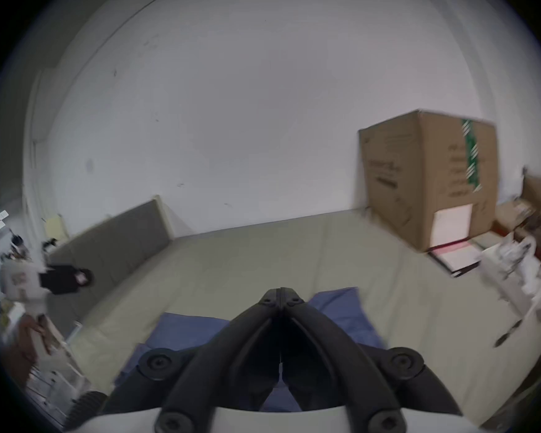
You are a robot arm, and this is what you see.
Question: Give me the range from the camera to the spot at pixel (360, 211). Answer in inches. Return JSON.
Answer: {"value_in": 38.6}

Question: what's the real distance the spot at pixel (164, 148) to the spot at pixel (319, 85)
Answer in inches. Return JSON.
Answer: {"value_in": 45.2}

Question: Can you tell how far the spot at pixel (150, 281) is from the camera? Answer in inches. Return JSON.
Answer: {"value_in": 28.8}

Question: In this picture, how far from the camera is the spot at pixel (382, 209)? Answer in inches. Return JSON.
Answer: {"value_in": 32.1}

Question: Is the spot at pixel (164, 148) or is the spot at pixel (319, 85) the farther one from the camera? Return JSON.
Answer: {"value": "spot at pixel (164, 148)"}

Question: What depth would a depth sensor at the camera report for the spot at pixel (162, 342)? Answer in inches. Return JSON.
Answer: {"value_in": 14.4}

